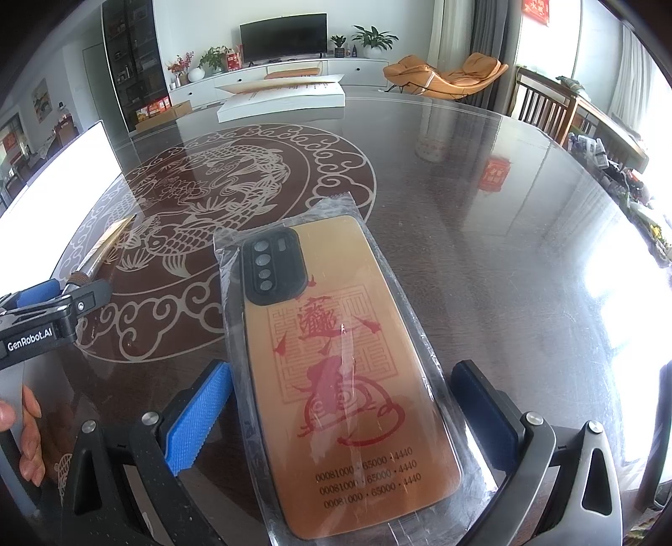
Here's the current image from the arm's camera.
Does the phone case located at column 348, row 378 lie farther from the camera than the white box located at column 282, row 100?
no
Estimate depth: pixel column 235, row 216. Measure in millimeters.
Approximately 198 mm.
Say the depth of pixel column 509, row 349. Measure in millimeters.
Maybe 131 mm.
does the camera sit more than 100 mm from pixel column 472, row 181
yes
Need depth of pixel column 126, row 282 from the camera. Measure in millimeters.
Close to 161 mm.
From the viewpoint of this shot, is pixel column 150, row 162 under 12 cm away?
no
